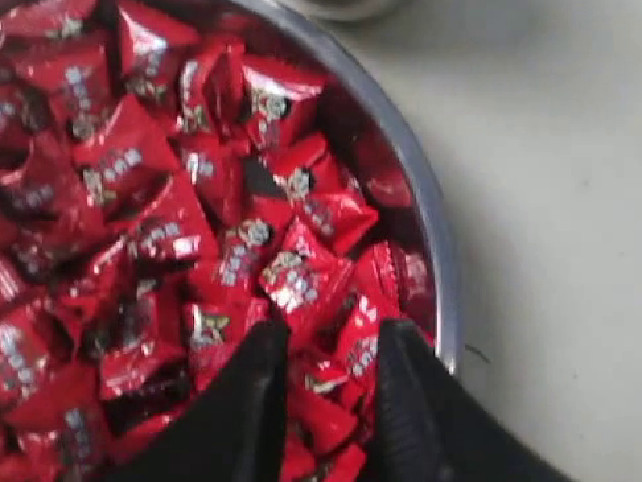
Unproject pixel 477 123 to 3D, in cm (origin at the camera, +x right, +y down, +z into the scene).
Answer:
(5.8, -4.3, 23.6)

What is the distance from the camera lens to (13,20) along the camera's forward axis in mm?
208

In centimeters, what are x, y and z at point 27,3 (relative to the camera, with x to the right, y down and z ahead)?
(-9.7, -7.9, 21.4)

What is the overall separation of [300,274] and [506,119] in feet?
0.33

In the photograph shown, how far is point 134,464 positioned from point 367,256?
145 mm

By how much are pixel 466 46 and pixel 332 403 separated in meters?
0.14

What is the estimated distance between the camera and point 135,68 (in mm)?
218

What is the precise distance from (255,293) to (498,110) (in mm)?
112

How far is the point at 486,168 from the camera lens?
0.23 m

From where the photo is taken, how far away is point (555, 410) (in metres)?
0.22

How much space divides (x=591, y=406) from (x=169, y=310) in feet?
0.46

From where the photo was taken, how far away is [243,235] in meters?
0.21

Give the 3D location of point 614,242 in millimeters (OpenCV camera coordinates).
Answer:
(103, 0, 229)

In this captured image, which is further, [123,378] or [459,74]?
[459,74]

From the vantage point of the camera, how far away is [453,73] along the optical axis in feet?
0.79

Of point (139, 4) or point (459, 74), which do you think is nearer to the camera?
point (139, 4)

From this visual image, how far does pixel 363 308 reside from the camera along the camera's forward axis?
200mm

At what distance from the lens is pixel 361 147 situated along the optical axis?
0.21 metres

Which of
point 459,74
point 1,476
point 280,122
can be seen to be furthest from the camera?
point 459,74

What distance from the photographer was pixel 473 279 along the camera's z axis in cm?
22.6

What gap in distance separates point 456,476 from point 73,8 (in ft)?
0.64

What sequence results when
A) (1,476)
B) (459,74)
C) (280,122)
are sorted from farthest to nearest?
(459,74), (280,122), (1,476)

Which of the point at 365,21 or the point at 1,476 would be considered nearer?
the point at 1,476
